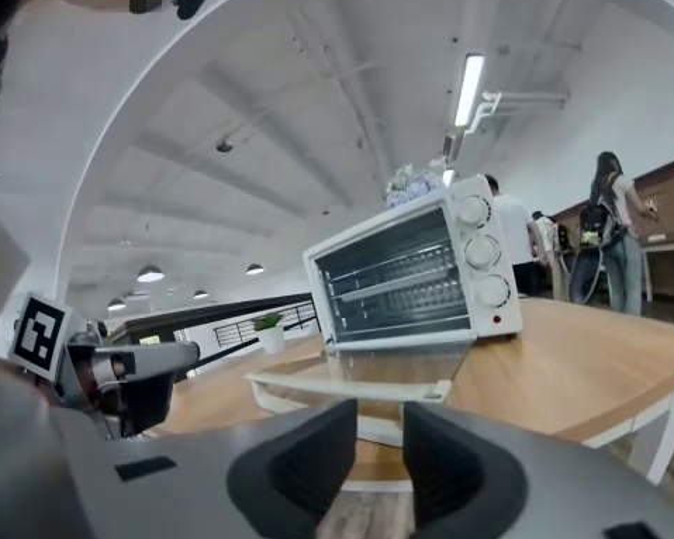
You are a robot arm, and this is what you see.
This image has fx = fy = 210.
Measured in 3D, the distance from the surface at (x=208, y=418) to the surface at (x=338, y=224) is 653 cm.
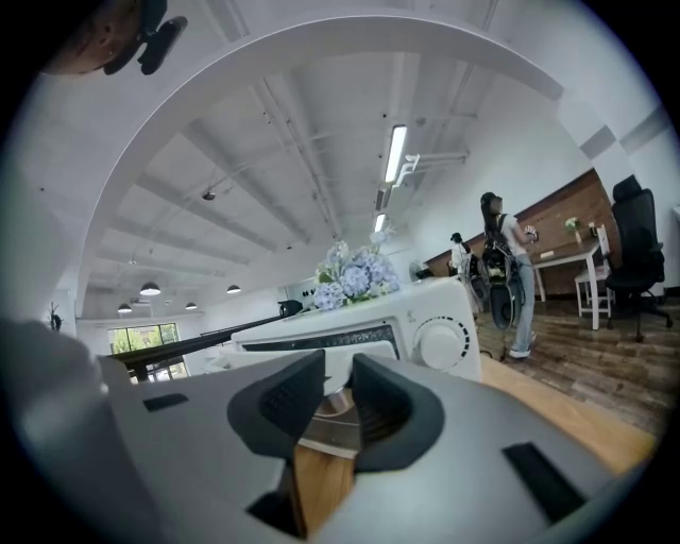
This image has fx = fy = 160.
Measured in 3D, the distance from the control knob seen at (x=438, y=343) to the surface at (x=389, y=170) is 308 cm.
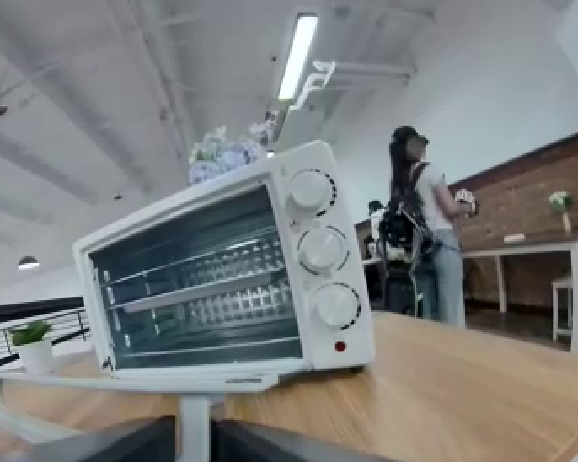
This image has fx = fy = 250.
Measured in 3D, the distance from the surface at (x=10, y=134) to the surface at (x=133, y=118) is 194 cm.
